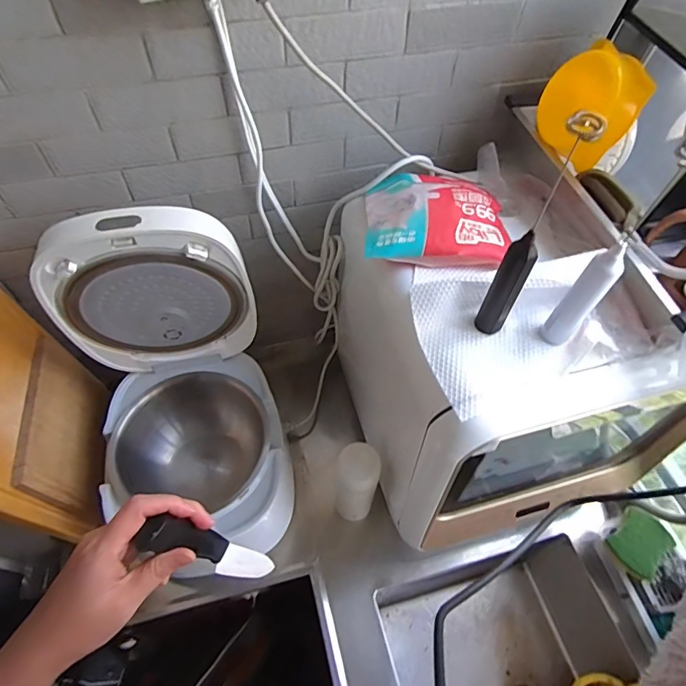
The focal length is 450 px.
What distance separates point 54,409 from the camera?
679mm

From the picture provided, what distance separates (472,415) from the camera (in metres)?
0.435

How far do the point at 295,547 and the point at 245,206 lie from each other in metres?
0.616

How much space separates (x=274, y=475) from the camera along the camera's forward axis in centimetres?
65.5

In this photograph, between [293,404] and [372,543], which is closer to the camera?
[372,543]

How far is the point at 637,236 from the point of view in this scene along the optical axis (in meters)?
0.514

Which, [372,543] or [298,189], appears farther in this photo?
[372,543]

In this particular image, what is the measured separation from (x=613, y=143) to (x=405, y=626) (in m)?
0.867

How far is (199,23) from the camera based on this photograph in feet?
1.576

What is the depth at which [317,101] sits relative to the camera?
581mm

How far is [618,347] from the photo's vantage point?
0.485 m

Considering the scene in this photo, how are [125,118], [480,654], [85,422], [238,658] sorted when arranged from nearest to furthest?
[125,118]
[85,422]
[480,654]
[238,658]

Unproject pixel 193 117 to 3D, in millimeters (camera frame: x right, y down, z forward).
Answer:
(-184, -277, 556)

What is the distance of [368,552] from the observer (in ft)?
2.815

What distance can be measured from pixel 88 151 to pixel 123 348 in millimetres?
271

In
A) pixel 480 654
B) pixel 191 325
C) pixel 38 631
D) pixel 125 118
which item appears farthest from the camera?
pixel 480 654

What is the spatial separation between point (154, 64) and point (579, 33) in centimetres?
53.7

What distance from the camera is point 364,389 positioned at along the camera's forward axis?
90.4 centimetres

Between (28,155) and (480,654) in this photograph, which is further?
(480,654)

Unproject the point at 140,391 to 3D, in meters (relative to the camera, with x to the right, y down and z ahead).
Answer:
(-0.327, 0.078, 0.728)

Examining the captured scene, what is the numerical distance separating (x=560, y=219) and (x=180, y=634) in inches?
49.61

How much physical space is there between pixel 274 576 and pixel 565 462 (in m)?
0.534

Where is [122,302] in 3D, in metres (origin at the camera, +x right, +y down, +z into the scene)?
(-0.287, -0.053, 0.588)
